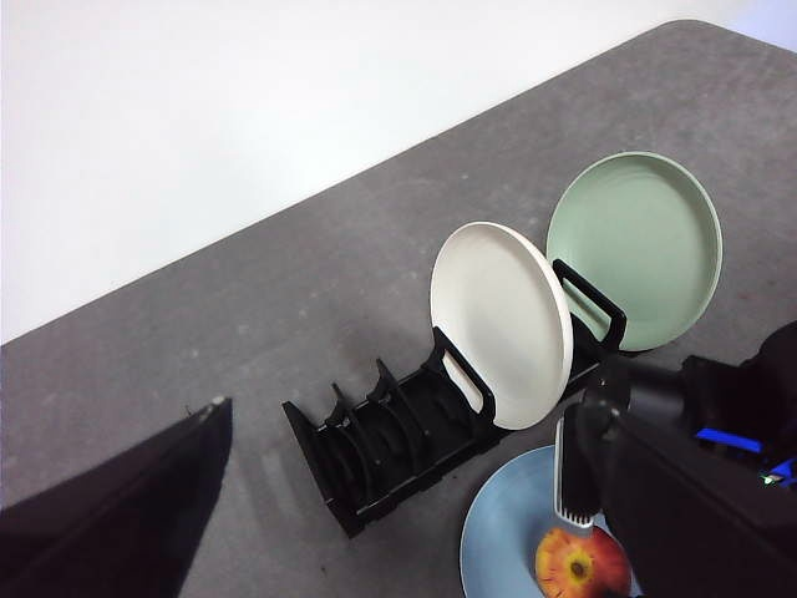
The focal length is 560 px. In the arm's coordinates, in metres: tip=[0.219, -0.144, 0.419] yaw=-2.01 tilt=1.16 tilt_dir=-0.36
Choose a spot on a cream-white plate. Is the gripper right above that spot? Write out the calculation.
Cream-white plate: at (498, 323)
Where the gripper would land: below the picture
Offset right in the picture ≈ 0.036 m
Offset up in the picture ≈ 0.306 m
Picture right, in the arm's axes = (cos(yaw), sin(yaw)) = (cos(-2.01), sin(-2.01)) = (-0.425, -0.905)
Picture up, in the arm's axes = (-sin(yaw), cos(yaw)) = (0.905, -0.425)
Move = offset right × picture right + offset up × picture up = 0.036 × (-0.425, -0.905) + 0.306 × (0.905, -0.425) = (0.262, -0.163) m
Target = tip + move = (0.219, -0.144) + (0.262, -0.163) = (0.481, -0.307) m
Length of the move = √(0.262² + (-0.163)²) = 0.309 m
Lined up (within 0.02 m)? 0.309 ≥ 0.02, so no
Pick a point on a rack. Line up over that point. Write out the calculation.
Rack: at (374, 461)
Where the gripper would land: below the picture
Offset right in the picture ≈ -0.100 m
Offset up in the picture ≈ 0.206 m
Picture right, in the arm's axes = (cos(yaw), sin(yaw)) = (cos(-2.01), sin(-2.01)) = (-0.425, -0.905)
Picture up, in the arm's axes = (-sin(yaw), cos(yaw)) = (0.905, -0.425)
Move = offset right × picture right + offset up × picture up = -0.100 × (-0.425, -0.905) + 0.206 × (0.905, -0.425) = (0.229, 0.003) m
Target = tip + move = (0.219, -0.144) + (0.229, 0.003) = (0.448, -0.141) m
Length of the move = √(0.229² + 0.003²) = 0.229 m
Lined up to begin with (within 0.02 m)? 0.229 ≥ 0.02, so no
